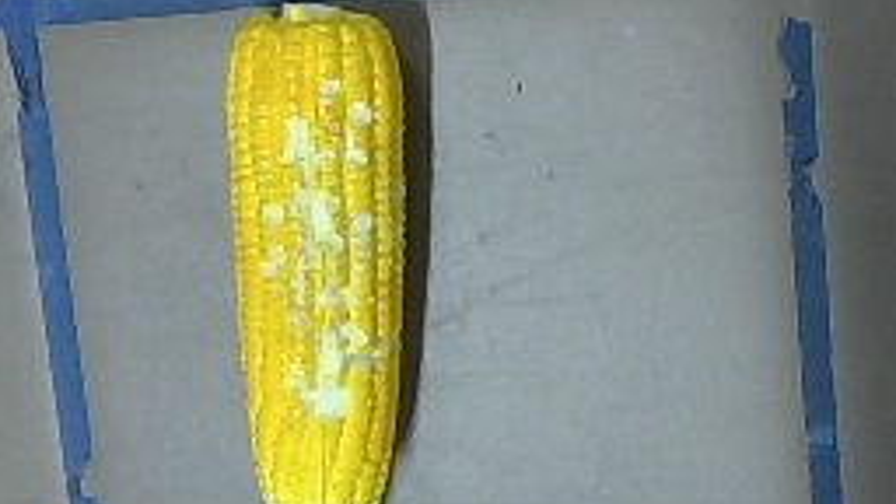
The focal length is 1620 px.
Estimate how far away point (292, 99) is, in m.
0.456
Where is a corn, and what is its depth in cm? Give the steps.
Position in the image: (316, 197)
Endpoints: (239, 304), (400, 304)
Apparent size = 400 - 239 = 161 px
True size: about 4.6 cm
Depth = focal length * true size / apparent size = 1620 * 4.6 / 161 = 46.3 cm
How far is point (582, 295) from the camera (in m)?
0.510
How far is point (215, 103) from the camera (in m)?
0.504
